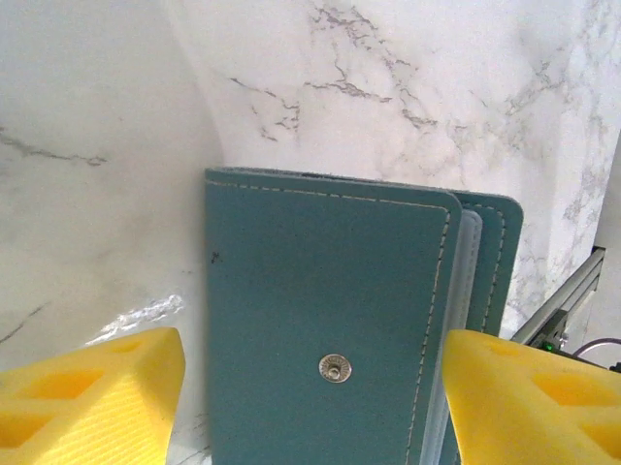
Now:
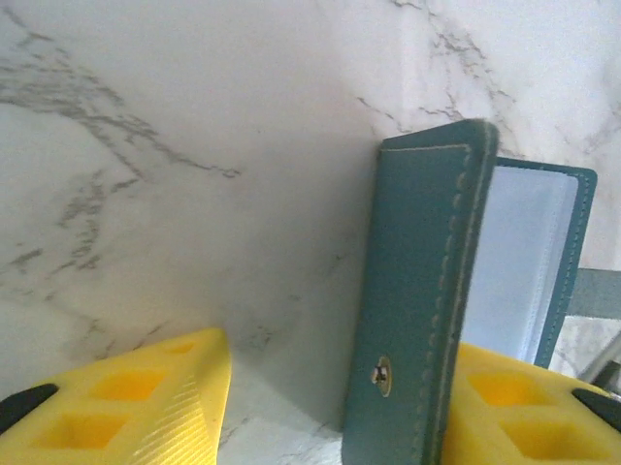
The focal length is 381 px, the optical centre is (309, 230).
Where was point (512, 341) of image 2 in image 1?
hidden
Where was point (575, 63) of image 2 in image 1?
[486, 27]
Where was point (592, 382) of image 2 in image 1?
[538, 328]
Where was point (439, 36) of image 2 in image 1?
[318, 11]
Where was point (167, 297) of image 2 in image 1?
[43, 281]
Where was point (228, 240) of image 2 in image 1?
[102, 224]
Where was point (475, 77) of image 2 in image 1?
[368, 48]
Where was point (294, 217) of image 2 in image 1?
[174, 198]
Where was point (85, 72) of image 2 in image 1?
out of view
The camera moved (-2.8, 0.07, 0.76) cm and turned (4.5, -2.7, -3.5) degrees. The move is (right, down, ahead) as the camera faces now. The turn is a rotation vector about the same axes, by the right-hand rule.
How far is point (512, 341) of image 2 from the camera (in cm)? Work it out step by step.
Match in image 1: hidden, so can't triangulate
Estimated depth ≈ 13.8 cm
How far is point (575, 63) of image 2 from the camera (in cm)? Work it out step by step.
Match in image 1: (486, 27)
Lens distortion: small
With the camera's turn undone = (486, 27) rotated by (-4.5, 2.7, 3.5) degrees = (512, 71)
Shift in x = 512 - 575 = -63 px
Pixels from centre = 512 - 309 = 203 px
Depth = (focal length * move right - pixels from centre * move ahead) / shift = (381 * (-2.8) - 203 * 0.76) / (-63) = (-1066.8 - 154.28) / (-63) = -1221.08 / (-63) = 19.4 cm
